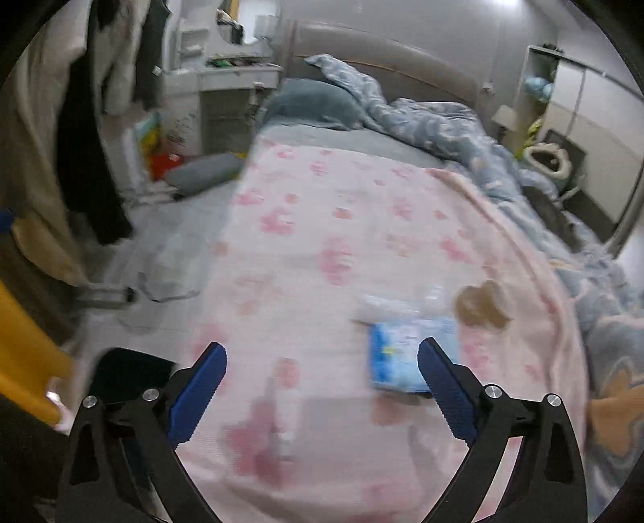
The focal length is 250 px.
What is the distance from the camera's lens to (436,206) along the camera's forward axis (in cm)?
44.7

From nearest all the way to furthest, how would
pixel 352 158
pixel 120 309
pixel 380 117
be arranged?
pixel 352 158, pixel 120 309, pixel 380 117

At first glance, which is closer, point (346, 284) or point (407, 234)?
point (346, 284)

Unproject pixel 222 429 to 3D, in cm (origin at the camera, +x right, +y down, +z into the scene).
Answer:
(-7.3, 11.7, 14.6)

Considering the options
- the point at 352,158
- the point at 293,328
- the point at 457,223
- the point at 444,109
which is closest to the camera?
the point at 293,328

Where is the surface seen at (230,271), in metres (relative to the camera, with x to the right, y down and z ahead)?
(-0.102, 0.000, 0.264)

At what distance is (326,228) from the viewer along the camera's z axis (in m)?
0.33

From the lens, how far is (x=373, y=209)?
0.39m

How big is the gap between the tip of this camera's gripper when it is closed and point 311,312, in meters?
0.10

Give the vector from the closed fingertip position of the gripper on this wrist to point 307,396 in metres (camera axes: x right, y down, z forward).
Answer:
(-0.012, 0.060, 0.045)

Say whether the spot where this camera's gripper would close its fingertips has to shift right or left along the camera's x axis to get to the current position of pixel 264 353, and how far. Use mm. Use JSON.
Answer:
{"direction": "left", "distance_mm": 49}

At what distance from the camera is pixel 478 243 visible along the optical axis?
1.151 ft

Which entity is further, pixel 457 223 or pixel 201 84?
pixel 201 84

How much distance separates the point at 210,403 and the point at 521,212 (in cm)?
56.3

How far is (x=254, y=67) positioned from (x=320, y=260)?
1428 millimetres

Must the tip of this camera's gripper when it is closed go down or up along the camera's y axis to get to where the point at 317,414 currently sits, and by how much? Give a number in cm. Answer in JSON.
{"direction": "down", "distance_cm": 7.2}

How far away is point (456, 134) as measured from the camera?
636 millimetres

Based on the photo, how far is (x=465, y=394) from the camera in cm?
6.7

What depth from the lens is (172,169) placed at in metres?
1.14

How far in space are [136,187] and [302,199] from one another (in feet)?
3.97

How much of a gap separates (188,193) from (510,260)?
133.9 cm

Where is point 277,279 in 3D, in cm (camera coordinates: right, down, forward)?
(-4.6, 0.8, 25.9)

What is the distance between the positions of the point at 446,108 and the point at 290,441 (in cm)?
180.4

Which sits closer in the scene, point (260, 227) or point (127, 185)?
point (260, 227)

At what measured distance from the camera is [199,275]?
2.609 feet

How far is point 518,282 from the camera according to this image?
0.27 m

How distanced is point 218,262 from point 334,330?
0.16m
